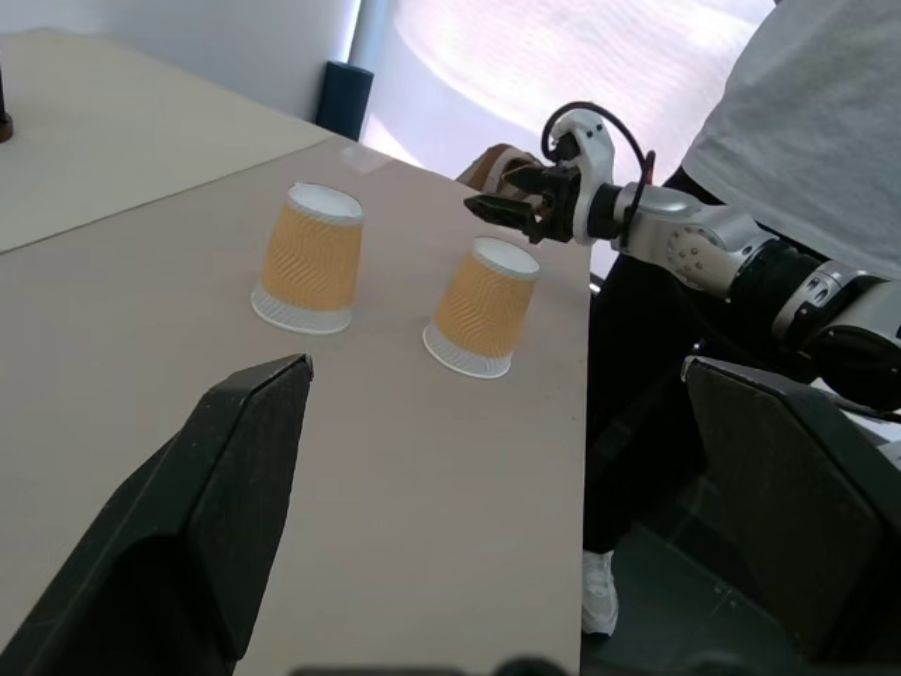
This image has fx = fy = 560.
How far away from the viewer does the cup @ <473, 331> sit? In centimetres, please.
Answer:
40.2 centimetres
Check the length of the cup @ <473, 331>. In centimetres, please.
Answer:
10.1 centimetres
Set the gripper width for the cup @ <473, 331>: how wide is it? In centimetres, please.
Answer:
6.0 centimetres
